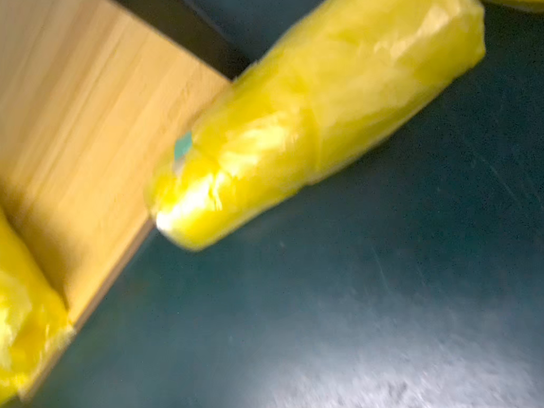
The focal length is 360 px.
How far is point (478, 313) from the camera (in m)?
0.154
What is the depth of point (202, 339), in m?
0.212
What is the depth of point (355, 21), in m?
0.123
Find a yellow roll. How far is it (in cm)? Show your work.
Location: (319, 110)
Endpoints: (273, 47), (362, 153)
Size in pixels = sqrt((362 - 273)^2 + (153 - 47)^2) = 138 px
Actual size: about 5.2 cm
Distance = focal length * actual size / size in pixels = 360 * 5.2 / 138 = 13.6 cm
